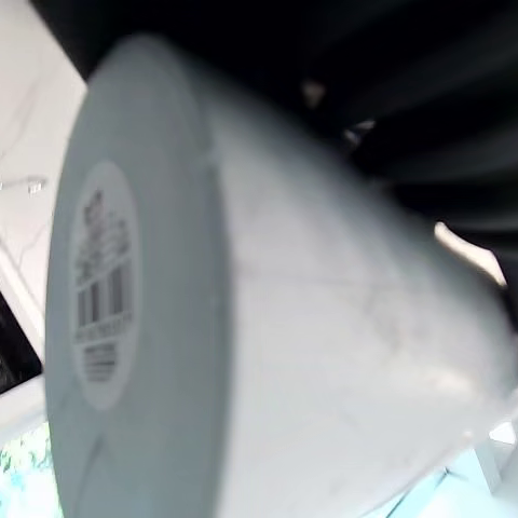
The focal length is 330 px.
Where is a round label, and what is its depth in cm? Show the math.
Position in the image: (105, 247)
Edges: (102, 409), (107, 162)
Size in pixels = √((107 - 102)² + (409 - 162)²) = 247 px
True size ≈ 4.9 cm
Depth = focal length × true size / size in pixels = 330 × 4.9 / 247 = 6.5 cm
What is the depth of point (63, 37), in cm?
6.1
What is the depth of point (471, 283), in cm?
7.1
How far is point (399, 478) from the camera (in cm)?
6.6
